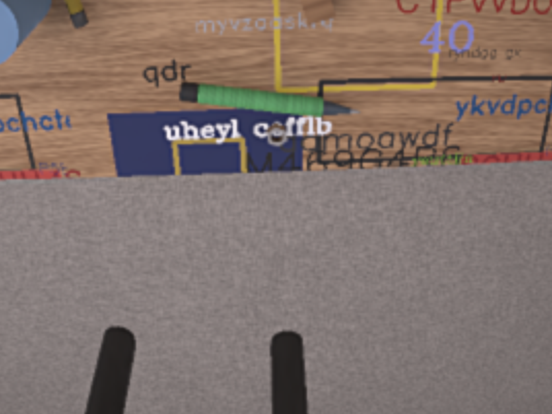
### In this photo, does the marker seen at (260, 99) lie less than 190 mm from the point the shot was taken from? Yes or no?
No

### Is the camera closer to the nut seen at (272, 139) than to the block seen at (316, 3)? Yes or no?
No

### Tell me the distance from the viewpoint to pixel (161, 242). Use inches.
Somewhere near 58.8 in.

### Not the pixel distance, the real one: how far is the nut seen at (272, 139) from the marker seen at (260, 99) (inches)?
roughly 1.4 in

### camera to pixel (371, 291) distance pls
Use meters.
Approximately 1.617 m.

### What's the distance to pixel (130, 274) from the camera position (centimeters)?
Looks like 155.3 cm.

